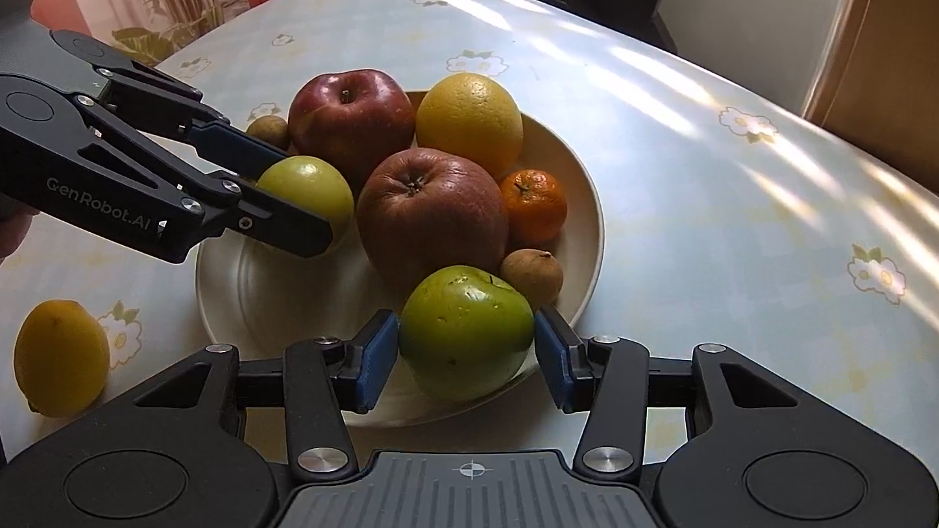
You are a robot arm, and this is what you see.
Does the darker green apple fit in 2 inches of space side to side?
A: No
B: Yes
B
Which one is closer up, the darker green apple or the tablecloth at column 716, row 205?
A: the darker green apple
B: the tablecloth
A
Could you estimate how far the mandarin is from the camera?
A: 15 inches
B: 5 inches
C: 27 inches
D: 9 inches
D
